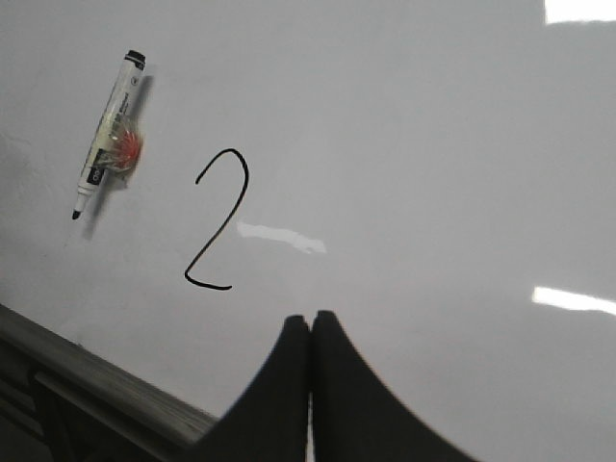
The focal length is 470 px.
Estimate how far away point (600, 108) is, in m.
0.221
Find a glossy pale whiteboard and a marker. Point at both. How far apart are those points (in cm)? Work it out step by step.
Glossy pale whiteboard: at (426, 143), depth ≈ 26.0 cm
Marker: at (131, 69), depth ≈ 36.6 cm
Offset in the image plane ≈ 21.6 cm
Depth offset = 36.6 − 26.0 = 10.6 cm
Distance = √(offset in the image plane² + depth offset²) = √(21.6² + 10.6²) = 24.1 cm
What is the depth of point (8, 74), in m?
0.523
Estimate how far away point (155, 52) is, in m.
0.399
